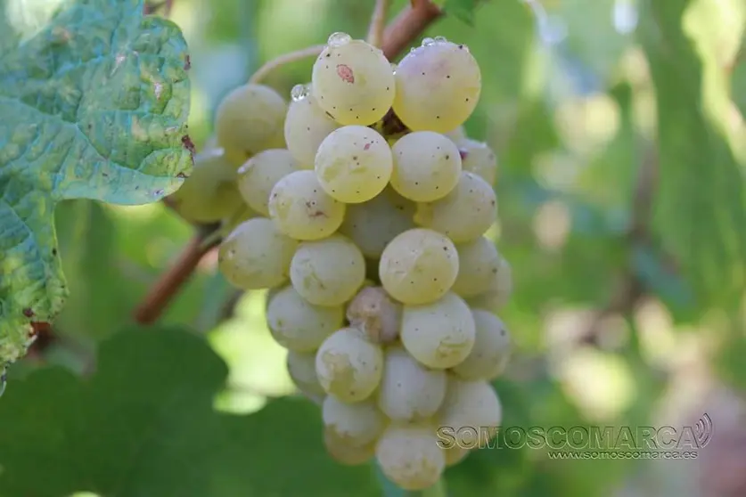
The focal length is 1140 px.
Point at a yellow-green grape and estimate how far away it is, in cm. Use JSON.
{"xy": [437, 86], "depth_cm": 18.3}
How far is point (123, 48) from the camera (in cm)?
17.9
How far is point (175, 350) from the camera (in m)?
0.230
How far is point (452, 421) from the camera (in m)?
0.197
